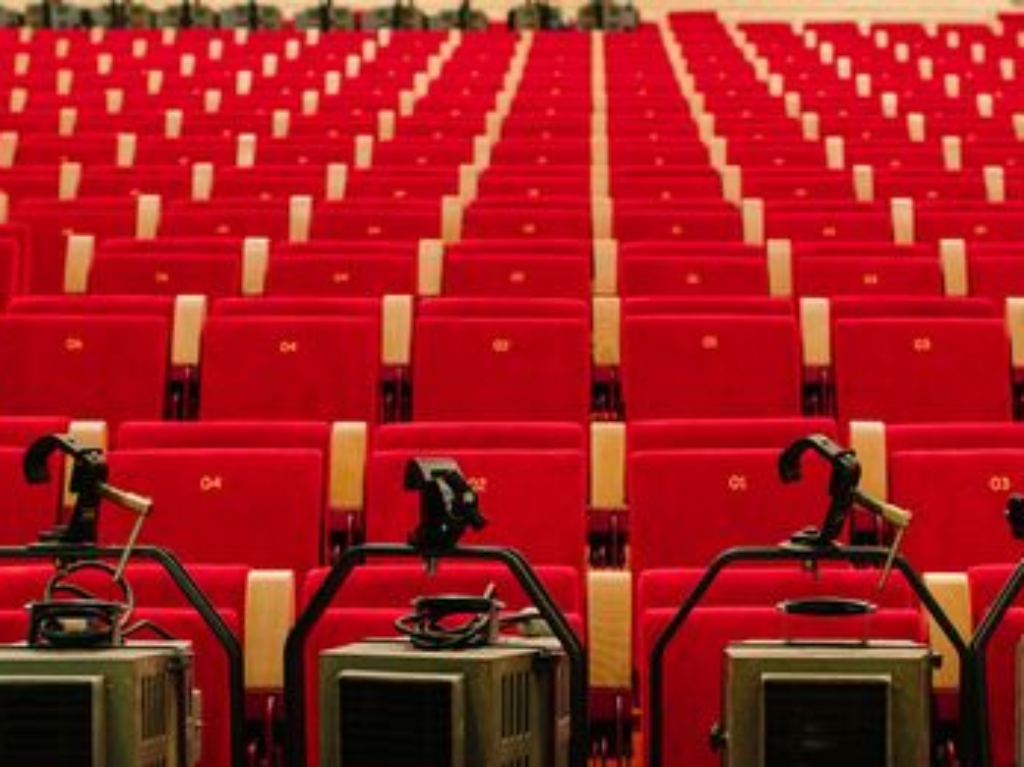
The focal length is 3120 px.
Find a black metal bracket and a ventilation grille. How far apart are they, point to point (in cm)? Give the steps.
Black metal bracket: pixel (63, 561), depth ≈ 454.7 cm
Ventilation grille: pixel (827, 730), depth ≈ 428.3 cm
Difference across the image ≈ 112.4 cm
Depth difference = 454.7 - 428.3 = 26.4 cm
Straight-line distance = sqrt(difference across the image^2 + depth difference^2) = sqrt(112.4^2 + 26.4^2) = 115.5 cm
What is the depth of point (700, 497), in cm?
564.9
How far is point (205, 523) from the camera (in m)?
5.576
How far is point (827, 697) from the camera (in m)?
4.279
